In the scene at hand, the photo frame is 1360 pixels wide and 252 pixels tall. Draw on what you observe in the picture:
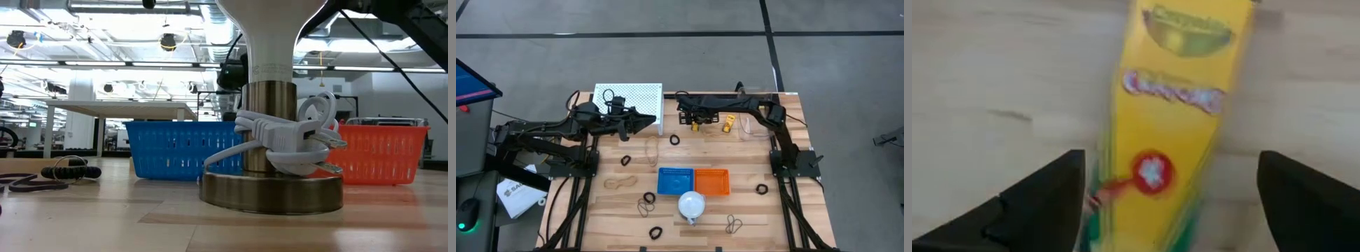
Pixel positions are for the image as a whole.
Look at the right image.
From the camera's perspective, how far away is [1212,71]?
0.389 feet

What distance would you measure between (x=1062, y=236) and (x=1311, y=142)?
0.092 m

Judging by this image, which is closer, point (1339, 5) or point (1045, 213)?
point (1045, 213)

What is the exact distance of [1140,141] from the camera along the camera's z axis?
123 mm

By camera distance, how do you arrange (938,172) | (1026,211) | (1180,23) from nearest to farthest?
1. (1026,211)
2. (1180,23)
3. (938,172)

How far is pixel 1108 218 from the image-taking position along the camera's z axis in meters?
0.128

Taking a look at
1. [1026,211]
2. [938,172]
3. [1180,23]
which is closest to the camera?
[1026,211]

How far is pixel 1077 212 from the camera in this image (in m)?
0.098

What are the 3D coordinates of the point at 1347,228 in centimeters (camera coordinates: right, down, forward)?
(3.8, 1.8, 6.8)

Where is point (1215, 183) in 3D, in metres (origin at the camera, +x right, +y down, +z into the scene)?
(0.028, 0.020, 0.136)

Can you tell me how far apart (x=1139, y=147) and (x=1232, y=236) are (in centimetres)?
4.9

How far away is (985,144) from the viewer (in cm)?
13.9

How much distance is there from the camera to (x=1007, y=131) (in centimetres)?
13.8

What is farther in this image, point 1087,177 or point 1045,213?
point 1087,177

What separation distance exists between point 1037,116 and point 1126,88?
1.43 inches

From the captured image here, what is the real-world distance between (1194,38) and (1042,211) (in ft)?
0.235

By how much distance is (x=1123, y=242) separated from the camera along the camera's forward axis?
12.8 cm

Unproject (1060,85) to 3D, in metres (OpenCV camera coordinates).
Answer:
(-0.027, -0.014, 0.134)

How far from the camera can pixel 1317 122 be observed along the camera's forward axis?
0.131 m

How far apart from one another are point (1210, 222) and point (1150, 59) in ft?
0.204

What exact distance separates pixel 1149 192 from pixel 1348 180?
0.070m

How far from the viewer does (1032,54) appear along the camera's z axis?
0.133 m

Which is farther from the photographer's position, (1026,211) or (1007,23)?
(1007,23)
